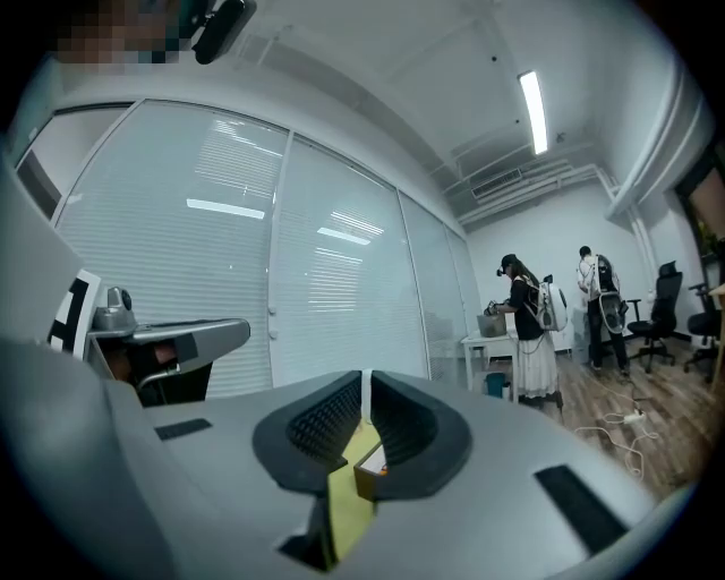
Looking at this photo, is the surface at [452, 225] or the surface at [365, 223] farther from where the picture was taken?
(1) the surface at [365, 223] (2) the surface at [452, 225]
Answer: (2)
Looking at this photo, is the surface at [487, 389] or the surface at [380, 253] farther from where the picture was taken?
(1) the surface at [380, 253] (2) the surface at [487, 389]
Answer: (2)
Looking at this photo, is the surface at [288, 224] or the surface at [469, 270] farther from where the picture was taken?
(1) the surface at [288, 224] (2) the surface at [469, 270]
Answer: (2)
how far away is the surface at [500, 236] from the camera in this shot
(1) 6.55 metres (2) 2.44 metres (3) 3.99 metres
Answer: (2)
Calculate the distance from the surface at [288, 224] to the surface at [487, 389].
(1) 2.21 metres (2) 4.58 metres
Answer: (1)
